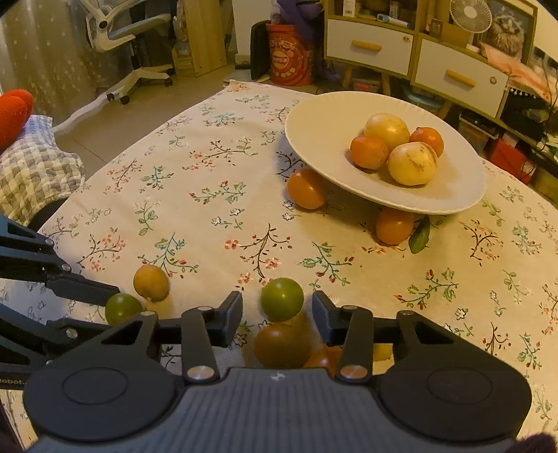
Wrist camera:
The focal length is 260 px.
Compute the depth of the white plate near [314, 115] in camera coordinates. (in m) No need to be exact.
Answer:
It's 0.26m away.
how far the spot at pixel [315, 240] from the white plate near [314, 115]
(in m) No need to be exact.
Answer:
Straight line: 0.15m.
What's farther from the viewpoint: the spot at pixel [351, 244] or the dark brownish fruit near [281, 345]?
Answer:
It's the spot at pixel [351, 244].
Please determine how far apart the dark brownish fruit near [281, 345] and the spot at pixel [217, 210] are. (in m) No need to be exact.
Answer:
Straight line: 0.13m.
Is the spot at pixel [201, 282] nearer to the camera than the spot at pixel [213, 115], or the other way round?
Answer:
Closer: the spot at pixel [201, 282]
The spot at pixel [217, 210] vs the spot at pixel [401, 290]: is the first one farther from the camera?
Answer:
Yes.
